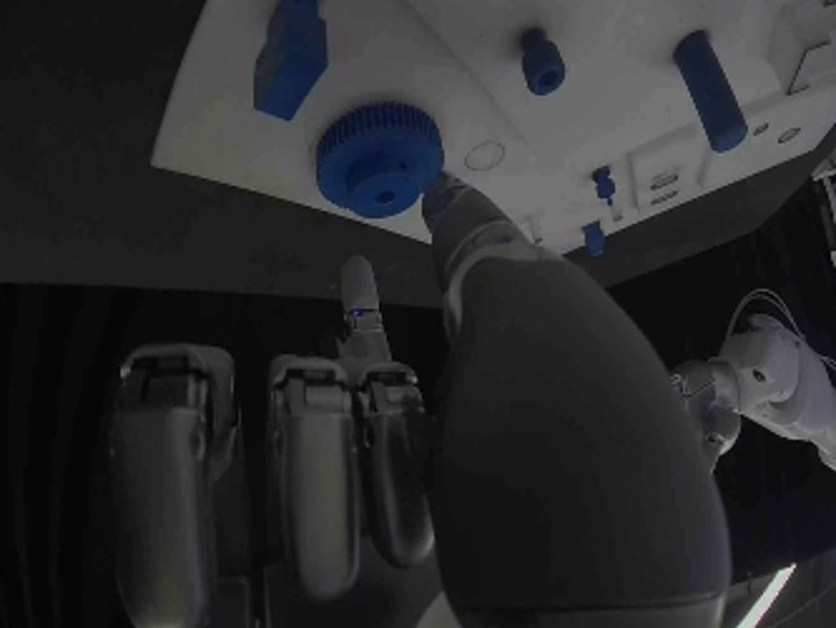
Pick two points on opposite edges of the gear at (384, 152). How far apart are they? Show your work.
Physical size: about 5.5 cm
Endpoints: (334, 202), (423, 114)
Size in pixels = sqrt((423 - 334)^2 + (202 - 114)^2) = 125 px
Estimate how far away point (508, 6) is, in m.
0.080
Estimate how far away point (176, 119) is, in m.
0.097
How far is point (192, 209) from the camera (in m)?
0.155
